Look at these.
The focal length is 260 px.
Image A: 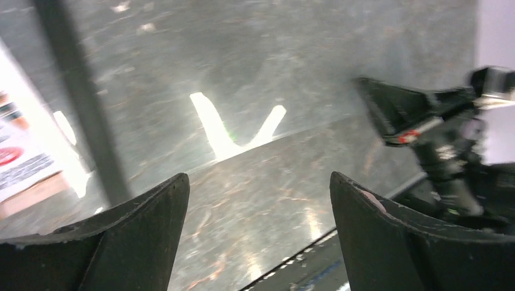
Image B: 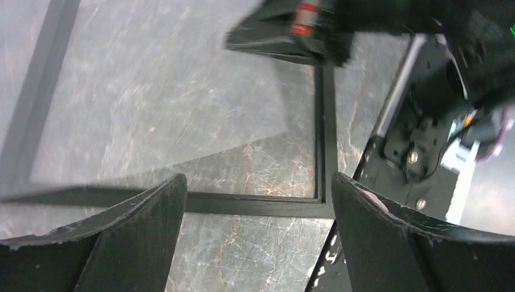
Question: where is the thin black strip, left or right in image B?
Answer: left

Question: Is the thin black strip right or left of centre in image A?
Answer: left

